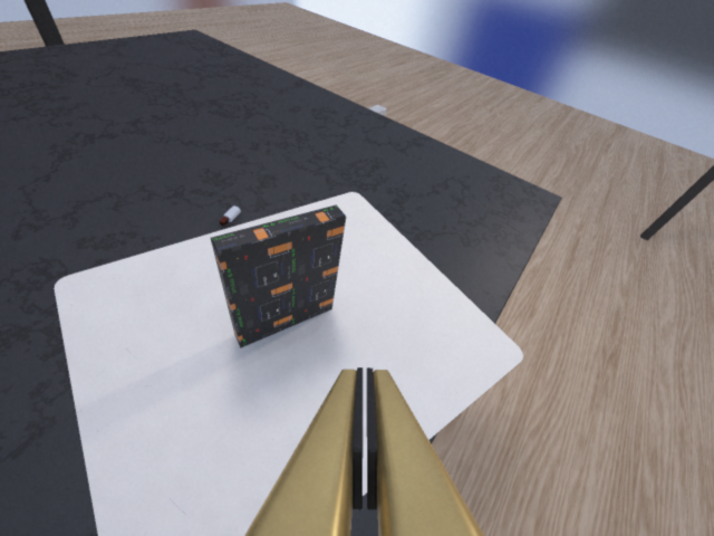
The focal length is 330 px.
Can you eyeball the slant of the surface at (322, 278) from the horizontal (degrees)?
90

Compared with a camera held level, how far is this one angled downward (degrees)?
47

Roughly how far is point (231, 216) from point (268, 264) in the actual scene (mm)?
227

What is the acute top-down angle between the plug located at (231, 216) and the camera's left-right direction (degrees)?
71

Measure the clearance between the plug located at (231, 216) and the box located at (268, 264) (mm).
172

